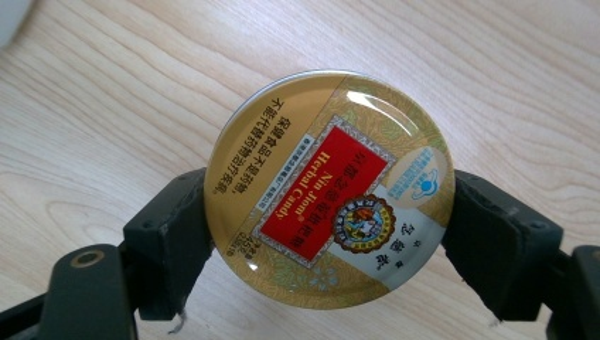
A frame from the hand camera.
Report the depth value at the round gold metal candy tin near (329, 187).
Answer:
80 millimeters
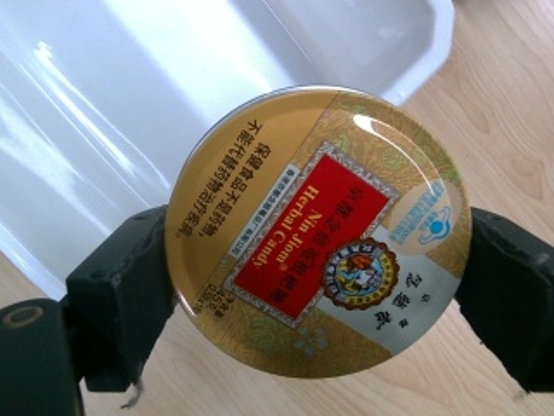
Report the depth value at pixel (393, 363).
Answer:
283 millimeters
